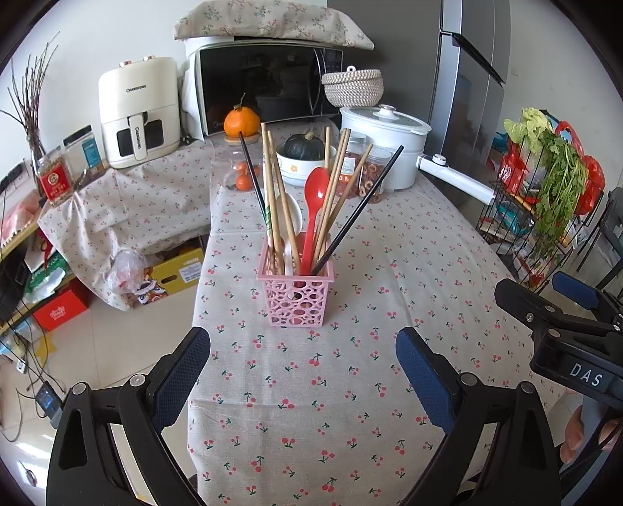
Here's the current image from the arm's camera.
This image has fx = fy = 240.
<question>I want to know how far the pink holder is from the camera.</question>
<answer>10.4 inches</answer>
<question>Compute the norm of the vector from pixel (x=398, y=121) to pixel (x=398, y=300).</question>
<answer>16.8 inches</answer>
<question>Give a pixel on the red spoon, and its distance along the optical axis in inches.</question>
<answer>(x=314, y=212), 10.2 inches</answer>
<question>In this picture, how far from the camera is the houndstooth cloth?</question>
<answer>Not visible</answer>
